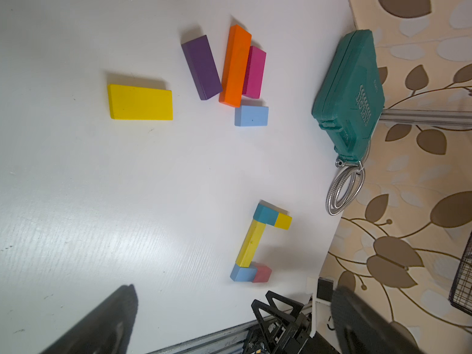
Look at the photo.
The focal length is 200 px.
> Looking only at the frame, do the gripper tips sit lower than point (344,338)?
No.
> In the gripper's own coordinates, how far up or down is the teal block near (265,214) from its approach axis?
The up/down move of the end effector in its own frame that lines it up with the teal block near (265,214) is 14.4 cm down.
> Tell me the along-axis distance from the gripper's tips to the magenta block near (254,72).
26.0 cm along the approach axis.
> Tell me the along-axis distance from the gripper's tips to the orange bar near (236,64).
24.0 cm along the approach axis.
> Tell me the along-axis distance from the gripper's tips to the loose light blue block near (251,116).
25.2 cm along the approach axis.
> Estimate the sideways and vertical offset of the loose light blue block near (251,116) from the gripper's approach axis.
Move the gripper 2.6 cm right and 3.2 cm up.
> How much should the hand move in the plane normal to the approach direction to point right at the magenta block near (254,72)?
Aligning the claw with the magenta block near (254,72) in the end effector's frame takes 2.8 cm right and 8.7 cm up.
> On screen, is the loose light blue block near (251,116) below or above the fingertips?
In the photo, the loose light blue block near (251,116) is above the fingertips.
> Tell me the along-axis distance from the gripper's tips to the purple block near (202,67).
20.7 cm along the approach axis.
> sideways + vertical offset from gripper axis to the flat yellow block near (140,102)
To line the gripper up with the flat yellow block near (140,102) in its own frame, it should move 9.5 cm left and 6.2 cm up.
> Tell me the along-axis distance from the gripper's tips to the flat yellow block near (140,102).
15.4 cm along the approach axis.
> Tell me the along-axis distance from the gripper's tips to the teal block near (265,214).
26.3 cm along the approach axis.
